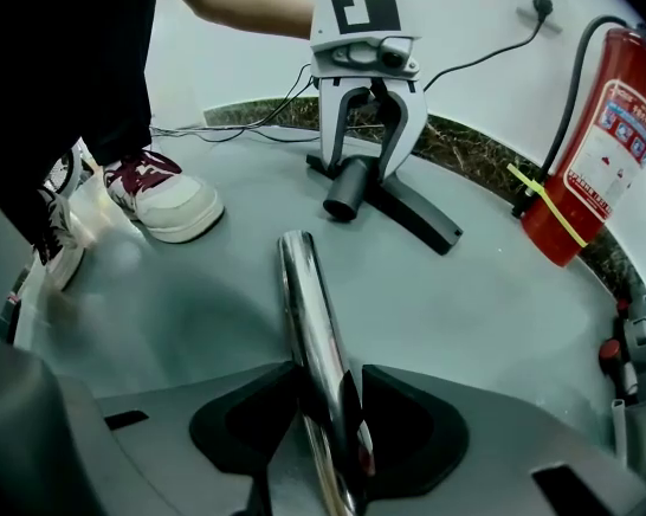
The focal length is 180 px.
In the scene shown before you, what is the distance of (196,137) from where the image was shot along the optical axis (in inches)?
23.57

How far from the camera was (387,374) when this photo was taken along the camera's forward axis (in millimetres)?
73

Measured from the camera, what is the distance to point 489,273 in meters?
0.165

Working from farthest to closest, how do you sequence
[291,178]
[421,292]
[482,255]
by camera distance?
[291,178], [482,255], [421,292]

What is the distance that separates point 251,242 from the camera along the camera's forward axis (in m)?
0.198

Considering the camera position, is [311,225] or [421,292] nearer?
[421,292]

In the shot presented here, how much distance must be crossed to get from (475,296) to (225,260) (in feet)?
0.884

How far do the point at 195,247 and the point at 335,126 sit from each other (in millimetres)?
210

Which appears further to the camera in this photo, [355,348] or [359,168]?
[359,168]

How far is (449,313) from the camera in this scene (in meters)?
0.139

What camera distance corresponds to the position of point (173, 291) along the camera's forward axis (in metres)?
0.159

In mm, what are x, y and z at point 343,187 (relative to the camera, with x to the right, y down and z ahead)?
(22, -76, 187)

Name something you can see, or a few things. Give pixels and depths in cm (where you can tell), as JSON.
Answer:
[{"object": "red fire extinguisher", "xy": [606, 136]}, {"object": "wand", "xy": [303, 298], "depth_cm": 10.8}]

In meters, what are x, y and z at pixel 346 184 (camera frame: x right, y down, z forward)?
(0.025, -0.081, 0.188)

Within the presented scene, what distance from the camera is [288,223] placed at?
0.217m

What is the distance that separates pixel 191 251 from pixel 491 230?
42.7cm

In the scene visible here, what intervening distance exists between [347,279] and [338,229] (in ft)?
0.229

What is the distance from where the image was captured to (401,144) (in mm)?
160
